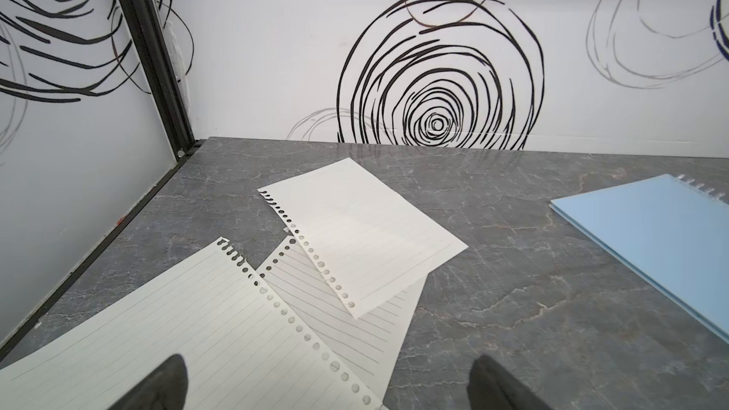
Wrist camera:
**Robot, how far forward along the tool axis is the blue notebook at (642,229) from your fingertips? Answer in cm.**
19.5 centimeters

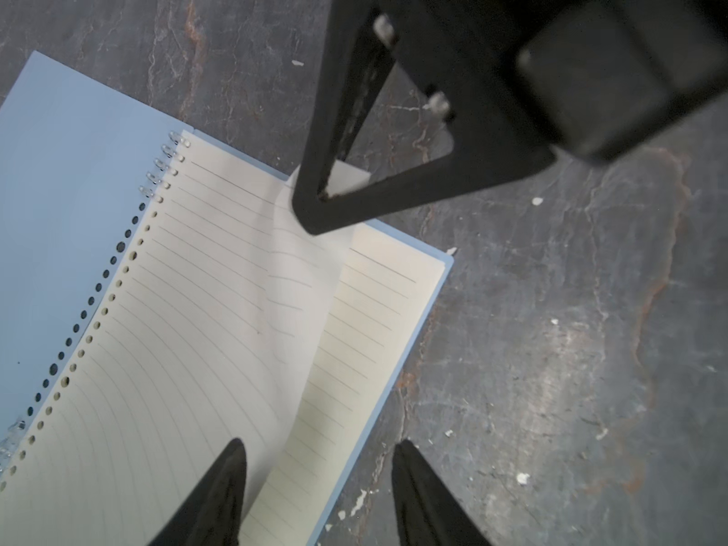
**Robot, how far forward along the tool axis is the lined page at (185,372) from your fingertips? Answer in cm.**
7.8 centimeters

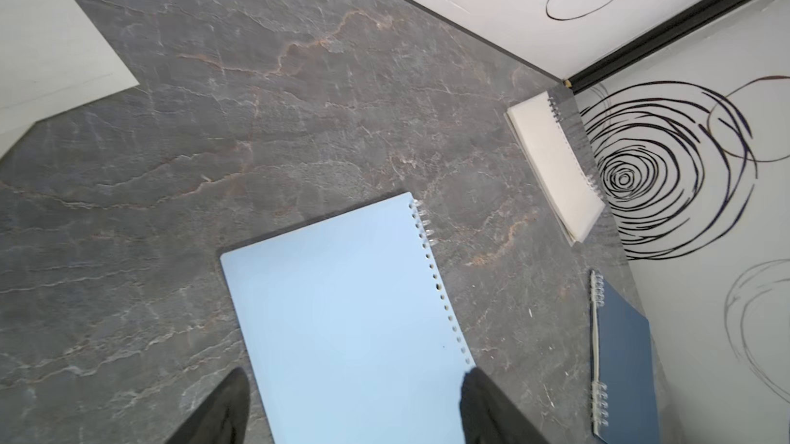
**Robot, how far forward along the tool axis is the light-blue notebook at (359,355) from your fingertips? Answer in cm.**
10.9 centimeters

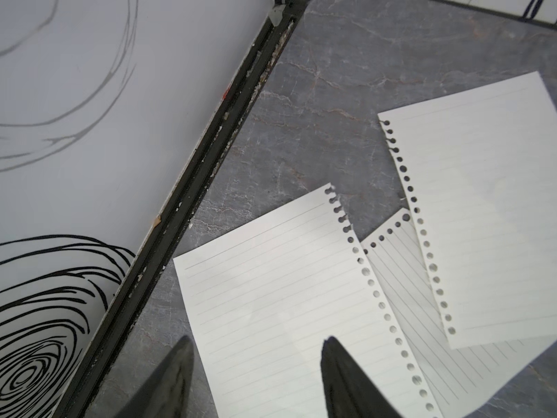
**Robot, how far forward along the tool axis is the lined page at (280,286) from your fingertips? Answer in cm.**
10.7 centimeters

